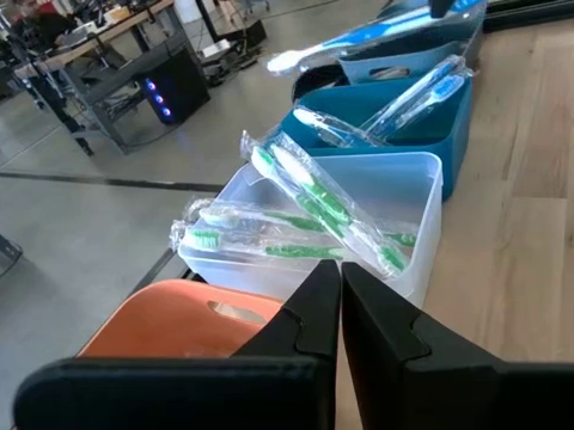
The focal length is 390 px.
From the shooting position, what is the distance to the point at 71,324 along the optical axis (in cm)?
193.7

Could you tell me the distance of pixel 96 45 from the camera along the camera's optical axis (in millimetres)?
3063

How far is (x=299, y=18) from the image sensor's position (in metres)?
5.135

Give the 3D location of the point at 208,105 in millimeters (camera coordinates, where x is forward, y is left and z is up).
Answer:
(3734, 743, 1045)

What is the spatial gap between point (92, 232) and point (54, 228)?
481 millimetres

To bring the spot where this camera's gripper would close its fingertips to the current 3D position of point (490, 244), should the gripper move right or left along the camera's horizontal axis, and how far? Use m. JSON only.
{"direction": "right", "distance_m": 0.140}

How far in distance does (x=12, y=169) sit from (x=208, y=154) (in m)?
2.821

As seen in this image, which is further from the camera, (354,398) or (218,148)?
(218,148)

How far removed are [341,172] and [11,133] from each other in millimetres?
5834

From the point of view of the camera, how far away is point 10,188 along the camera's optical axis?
3.902 m

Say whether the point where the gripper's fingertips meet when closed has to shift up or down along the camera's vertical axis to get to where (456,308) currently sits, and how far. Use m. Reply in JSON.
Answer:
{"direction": "down", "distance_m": 0.044}

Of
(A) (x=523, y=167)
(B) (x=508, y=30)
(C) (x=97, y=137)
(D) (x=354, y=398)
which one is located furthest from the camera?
(C) (x=97, y=137)

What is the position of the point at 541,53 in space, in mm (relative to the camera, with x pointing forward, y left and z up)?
(472, -321, 205)

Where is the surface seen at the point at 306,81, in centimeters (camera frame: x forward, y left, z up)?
(56.9, -3.0, 19.6)

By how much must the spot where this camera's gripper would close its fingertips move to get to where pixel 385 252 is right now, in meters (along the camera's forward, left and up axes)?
(0.152, -0.053, -0.006)

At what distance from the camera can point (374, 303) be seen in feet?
0.254

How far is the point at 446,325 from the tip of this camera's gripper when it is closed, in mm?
176

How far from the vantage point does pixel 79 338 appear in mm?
1832

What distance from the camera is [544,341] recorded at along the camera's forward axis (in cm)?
22.0

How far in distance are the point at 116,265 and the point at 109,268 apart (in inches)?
1.77

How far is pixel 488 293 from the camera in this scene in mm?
257

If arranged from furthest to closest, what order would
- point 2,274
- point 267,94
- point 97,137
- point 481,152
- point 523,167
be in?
point 97,137 → point 267,94 → point 2,274 → point 481,152 → point 523,167

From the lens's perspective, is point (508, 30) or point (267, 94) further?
point (267, 94)

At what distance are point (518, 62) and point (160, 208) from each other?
2321mm

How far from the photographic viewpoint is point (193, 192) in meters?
2.516

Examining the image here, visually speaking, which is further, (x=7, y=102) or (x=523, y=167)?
(x=7, y=102)

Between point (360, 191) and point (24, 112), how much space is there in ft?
20.155
